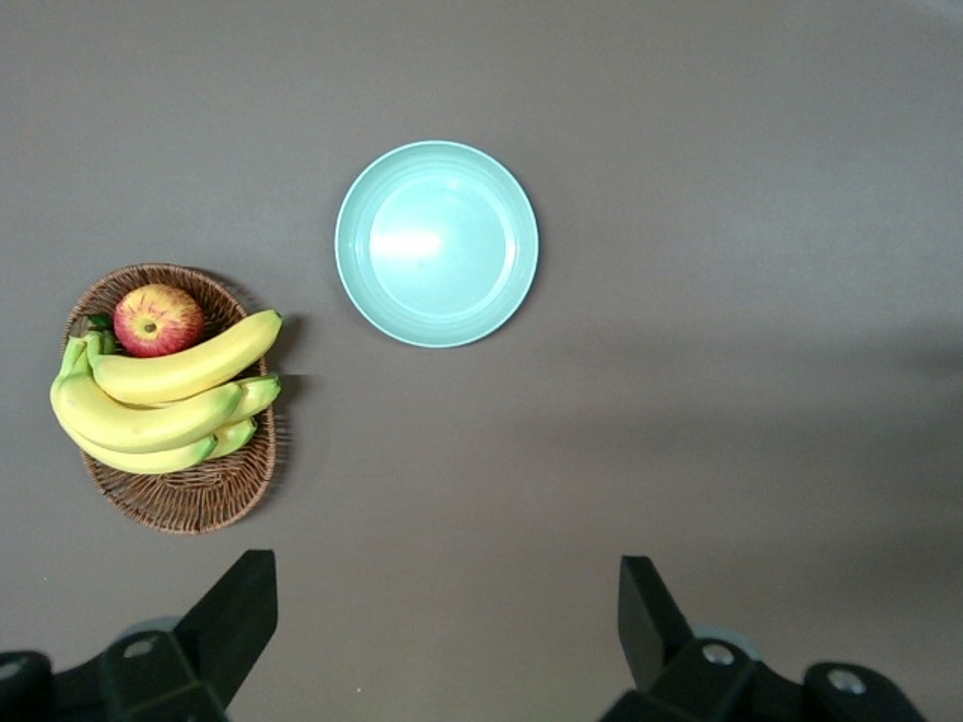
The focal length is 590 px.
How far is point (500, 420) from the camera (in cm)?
61.8
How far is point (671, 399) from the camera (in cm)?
61.4
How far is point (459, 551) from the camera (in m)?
0.64
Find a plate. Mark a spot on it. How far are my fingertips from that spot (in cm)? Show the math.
Where the fingertips would meet: pixel (449, 587), depth ≈ 16.4 cm
Plate: pixel (437, 236), depth ≈ 58.5 cm
Forward = object depth - fingertip depth = 58.5 - 16.4 = 42.1 cm
Right of the fingertips ≈ -3.9 cm
Down from the fingertips ≈ -19.3 cm
Straight-line distance = √(forward² + right² + down²) = √(42.1² + (-3.9)² + (-19.3)²) = 46.5 cm
